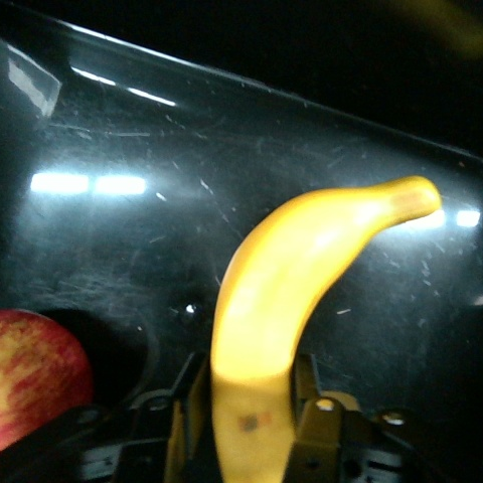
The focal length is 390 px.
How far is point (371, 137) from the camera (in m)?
0.178
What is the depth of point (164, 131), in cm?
17.9
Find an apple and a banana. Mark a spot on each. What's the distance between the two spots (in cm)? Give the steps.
Apple: pixel (21, 369), depth ~ 12.7 cm
Banana: pixel (296, 254), depth ~ 13.6 cm
Difference in the image plane ~ 9.8 cm
Depth difference = 13.6 - 12.7 = 0.9 cm
Straight-line distance = sqrt(difference in the image plane**2 + depth difference**2) = sqrt(9.8**2 + 0.9**2) = 9.8 cm
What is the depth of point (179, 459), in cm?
9.9
